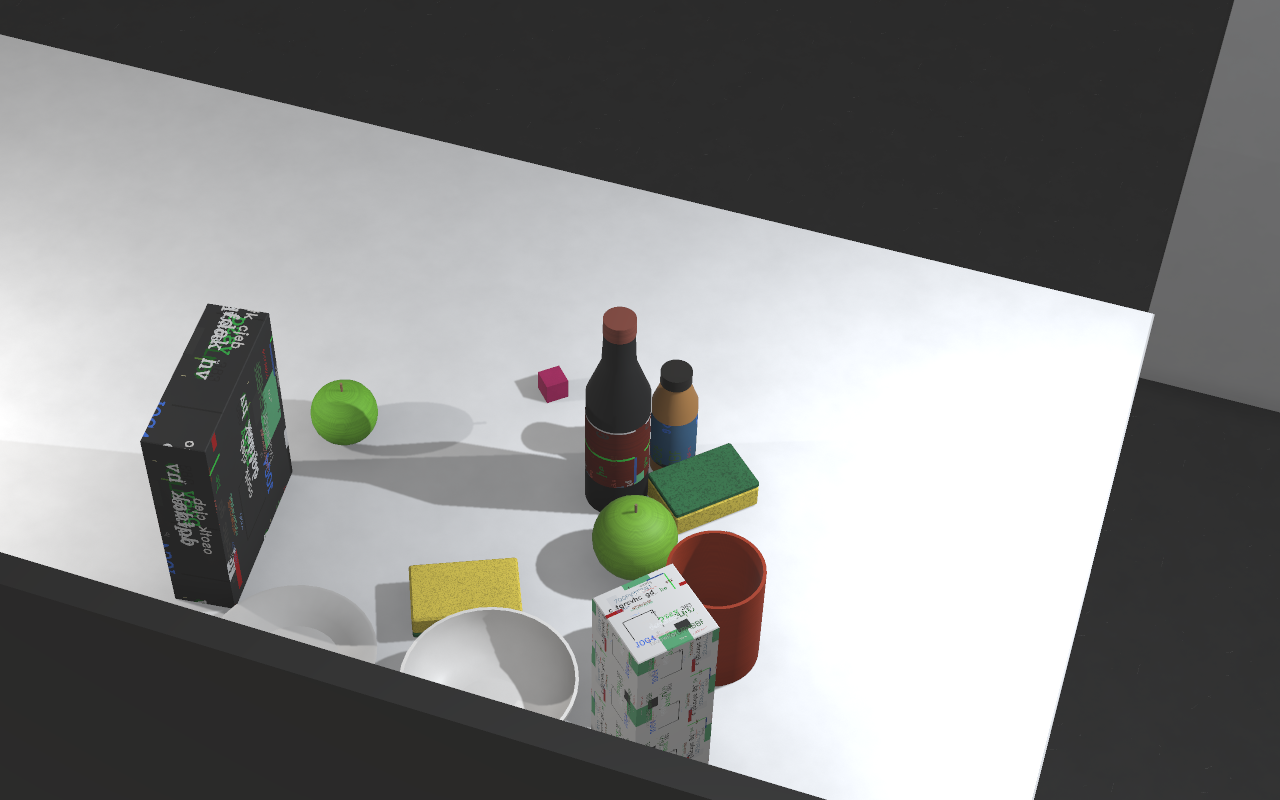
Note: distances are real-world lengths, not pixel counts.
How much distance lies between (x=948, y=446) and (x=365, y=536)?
1.870 feet

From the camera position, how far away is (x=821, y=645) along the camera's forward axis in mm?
1888

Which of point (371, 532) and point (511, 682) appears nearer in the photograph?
point (511, 682)

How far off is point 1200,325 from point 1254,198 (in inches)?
10.73

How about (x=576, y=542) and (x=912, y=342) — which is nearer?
(x=576, y=542)

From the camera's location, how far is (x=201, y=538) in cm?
183.4

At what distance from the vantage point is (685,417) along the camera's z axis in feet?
6.43

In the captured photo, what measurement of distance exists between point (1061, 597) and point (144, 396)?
90.6 centimetres

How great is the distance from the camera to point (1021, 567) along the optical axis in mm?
1955

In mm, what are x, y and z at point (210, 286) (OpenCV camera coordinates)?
(-445, -118, 2187)

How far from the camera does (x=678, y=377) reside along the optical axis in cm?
193.7

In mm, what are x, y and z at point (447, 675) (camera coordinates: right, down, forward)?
(-168, 241, 1846)

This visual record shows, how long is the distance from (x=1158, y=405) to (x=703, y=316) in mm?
1457

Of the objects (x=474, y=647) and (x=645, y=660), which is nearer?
(x=645, y=660)

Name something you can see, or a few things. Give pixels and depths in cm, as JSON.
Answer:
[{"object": "bottle", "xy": [617, 416], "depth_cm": 188.6}]

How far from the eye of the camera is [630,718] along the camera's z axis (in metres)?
1.68

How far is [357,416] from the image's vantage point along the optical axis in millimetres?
2002

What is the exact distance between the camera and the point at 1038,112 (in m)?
3.91
